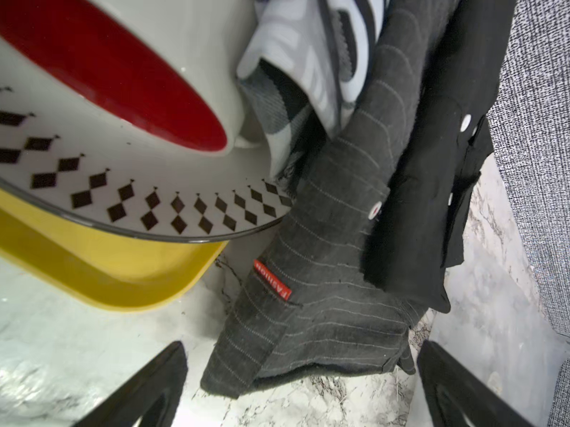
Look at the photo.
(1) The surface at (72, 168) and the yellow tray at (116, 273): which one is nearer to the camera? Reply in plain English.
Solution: Out of the surface at (72, 168) and the yellow tray at (116, 273), closest to the camera is the surface at (72, 168).
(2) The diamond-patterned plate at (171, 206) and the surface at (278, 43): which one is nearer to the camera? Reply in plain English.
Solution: Out of the diamond-patterned plate at (171, 206) and the surface at (278, 43), closest to the camera is the surface at (278, 43).
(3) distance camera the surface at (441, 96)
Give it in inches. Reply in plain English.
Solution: From where the picture was taken, the surface at (441, 96) is about 5.5 inches away.
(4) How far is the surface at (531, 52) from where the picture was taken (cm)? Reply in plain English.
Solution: The distance from the camera to the surface at (531, 52) is 30.6 centimeters.
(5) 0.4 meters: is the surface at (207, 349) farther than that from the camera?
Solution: No.
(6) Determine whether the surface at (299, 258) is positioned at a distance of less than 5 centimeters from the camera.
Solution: No.
